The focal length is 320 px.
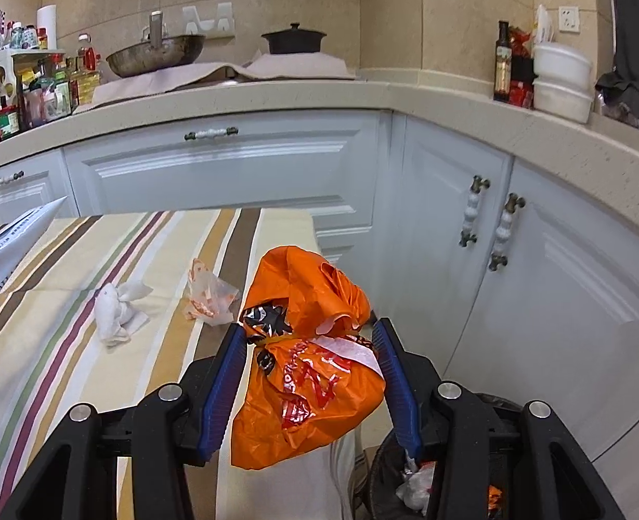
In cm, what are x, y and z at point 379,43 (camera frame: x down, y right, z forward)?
(-72.1, 20.9, 88.1)

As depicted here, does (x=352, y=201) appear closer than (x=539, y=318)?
No

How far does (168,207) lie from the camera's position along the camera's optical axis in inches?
27.02

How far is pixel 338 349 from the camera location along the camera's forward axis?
0.320 feet

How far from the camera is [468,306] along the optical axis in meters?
0.508

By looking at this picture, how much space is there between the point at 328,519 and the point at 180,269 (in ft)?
0.917

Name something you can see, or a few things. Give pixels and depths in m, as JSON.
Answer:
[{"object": "orange plastic bag", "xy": [304, 370], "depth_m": 0.091}, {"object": "black bin", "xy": [414, 490], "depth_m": 0.318}]

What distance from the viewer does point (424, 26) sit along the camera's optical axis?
63.1cm

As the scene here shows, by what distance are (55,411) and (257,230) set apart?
1.021 feet

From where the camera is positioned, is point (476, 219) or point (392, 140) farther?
point (392, 140)

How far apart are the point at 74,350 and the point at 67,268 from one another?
166 millimetres

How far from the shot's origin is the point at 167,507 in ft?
0.132

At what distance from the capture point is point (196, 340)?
0.240m

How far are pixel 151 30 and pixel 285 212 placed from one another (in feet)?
1.829

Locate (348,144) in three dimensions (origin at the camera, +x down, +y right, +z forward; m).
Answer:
(-0.268, 0.068, 0.711)

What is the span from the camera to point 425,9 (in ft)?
1.976

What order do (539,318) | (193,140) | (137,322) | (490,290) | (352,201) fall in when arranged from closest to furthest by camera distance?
(137,322) < (539,318) < (490,290) < (193,140) < (352,201)

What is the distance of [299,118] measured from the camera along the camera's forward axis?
0.648 meters
